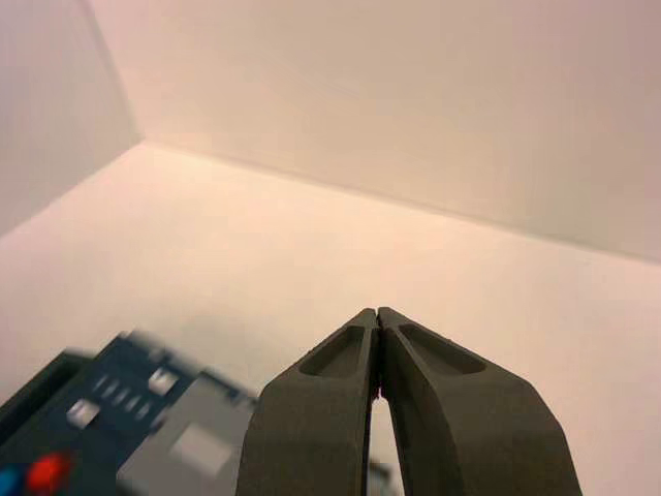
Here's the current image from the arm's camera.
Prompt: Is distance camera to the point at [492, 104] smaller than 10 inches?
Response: no

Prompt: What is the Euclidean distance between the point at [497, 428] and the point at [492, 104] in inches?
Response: 20.9 inches

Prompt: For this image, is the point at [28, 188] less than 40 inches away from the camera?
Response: yes

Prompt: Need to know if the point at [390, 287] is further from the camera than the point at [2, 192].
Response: no

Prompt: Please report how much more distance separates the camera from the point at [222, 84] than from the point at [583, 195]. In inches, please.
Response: 6.6 inches

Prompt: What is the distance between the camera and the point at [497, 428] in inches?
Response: 2.7 inches

